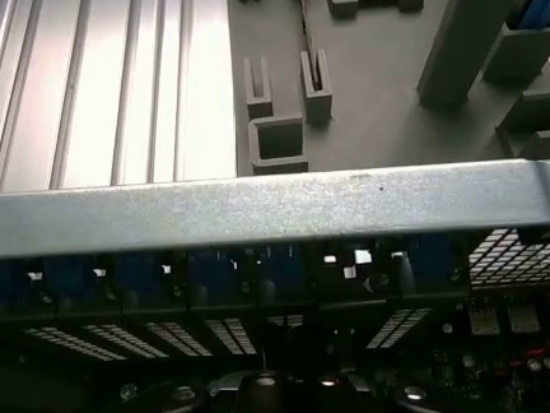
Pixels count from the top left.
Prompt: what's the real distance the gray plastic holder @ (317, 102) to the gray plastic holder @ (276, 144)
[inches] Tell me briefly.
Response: 1.7 in

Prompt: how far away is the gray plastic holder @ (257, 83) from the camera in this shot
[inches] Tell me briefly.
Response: I'd estimate 13.1 in.

